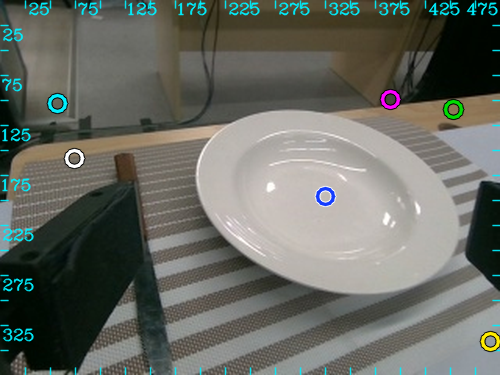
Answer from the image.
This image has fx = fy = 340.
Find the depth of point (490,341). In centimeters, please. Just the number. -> 22.3
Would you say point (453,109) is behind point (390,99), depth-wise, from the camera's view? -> No.
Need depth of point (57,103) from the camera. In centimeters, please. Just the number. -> 156.2
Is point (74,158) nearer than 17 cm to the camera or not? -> No.
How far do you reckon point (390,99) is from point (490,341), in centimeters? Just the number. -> 189.8
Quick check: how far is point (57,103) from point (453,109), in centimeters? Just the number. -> 160.0
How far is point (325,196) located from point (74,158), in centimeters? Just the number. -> 24.0
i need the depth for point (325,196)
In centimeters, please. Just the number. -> 30.7
